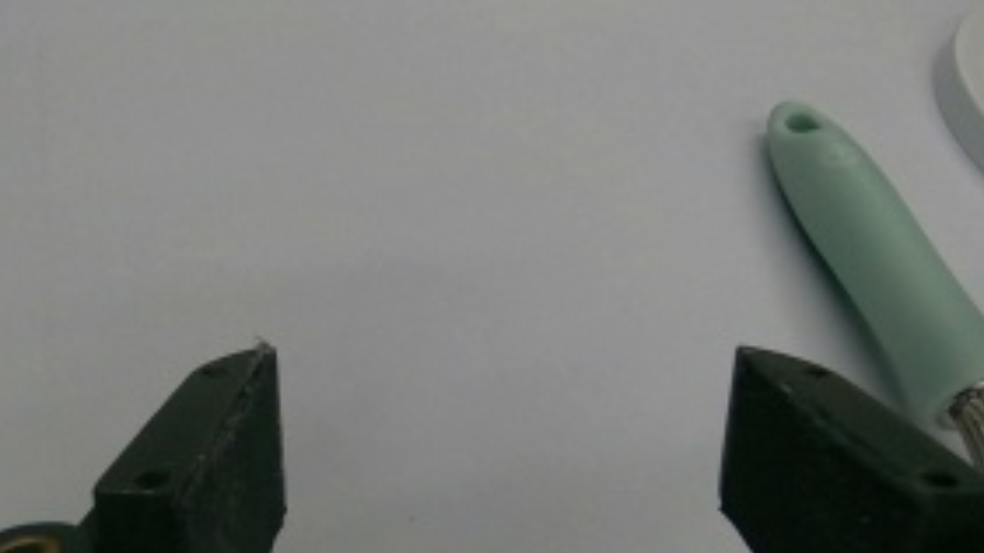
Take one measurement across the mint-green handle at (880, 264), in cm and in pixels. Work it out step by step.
Physical span ≈ 2.3 cm
Edges: (847, 289), (923, 233)
Span in pixels = √((923 − 847)² + (289 − 233)²) = 94 px
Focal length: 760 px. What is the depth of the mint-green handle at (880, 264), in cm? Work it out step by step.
Depth = focal length × physical span ÷ span in pixels = 760 × 2.3 ÷ 94 = 18.6 cm
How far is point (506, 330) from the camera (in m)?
0.19
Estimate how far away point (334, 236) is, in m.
0.21
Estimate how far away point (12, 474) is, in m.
0.16
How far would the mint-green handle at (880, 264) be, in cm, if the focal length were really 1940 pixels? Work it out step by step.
Depth = focal length × physical span ÷ span in pixels = 1940 × 2.3 ÷ 94 = 47.5 cm
